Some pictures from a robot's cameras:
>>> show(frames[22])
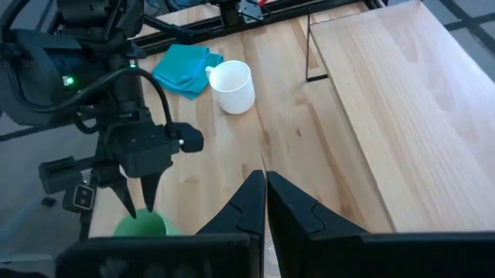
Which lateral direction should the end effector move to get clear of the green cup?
right

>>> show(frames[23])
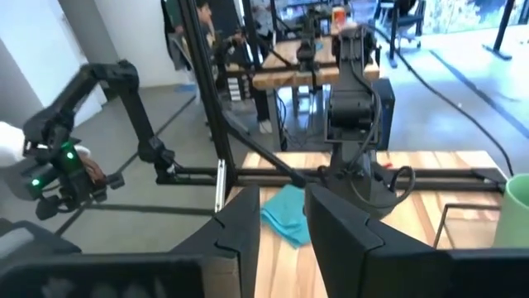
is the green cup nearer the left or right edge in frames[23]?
right

